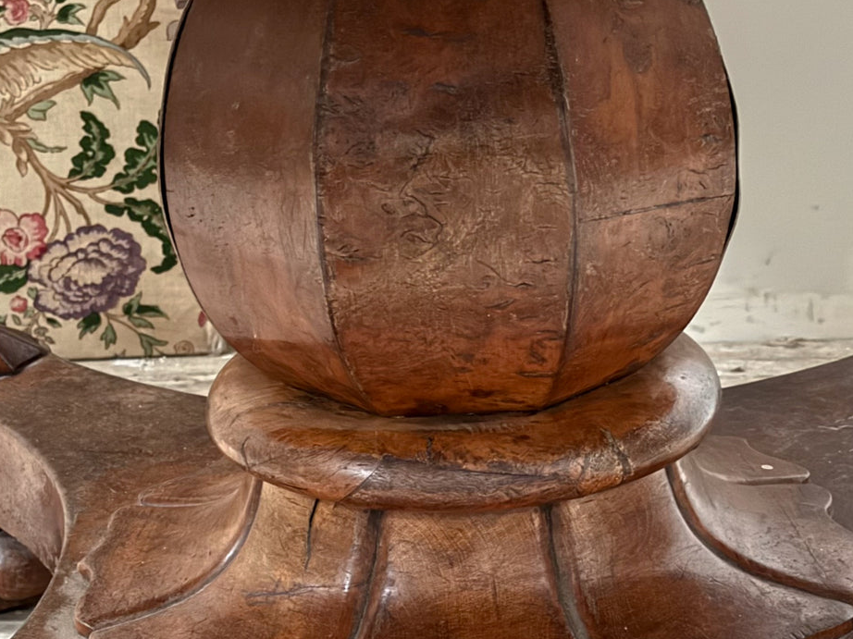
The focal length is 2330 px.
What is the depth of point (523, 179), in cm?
98.9
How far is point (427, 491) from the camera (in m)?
1.022
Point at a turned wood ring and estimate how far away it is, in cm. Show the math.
Pixel: (466, 442)
Endpoints: (222, 447), (706, 428)
Size in pixels = √((706 - 222)² + (447 - 428)²) = 484 px
Real size ≈ 21.6 cm
Depth = focal length · real size / size in pixels = 2330 · 21.6 / 484 = 104.0 cm
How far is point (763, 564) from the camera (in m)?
1.093
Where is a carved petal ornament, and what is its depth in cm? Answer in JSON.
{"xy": [450, 581], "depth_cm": 104.8}
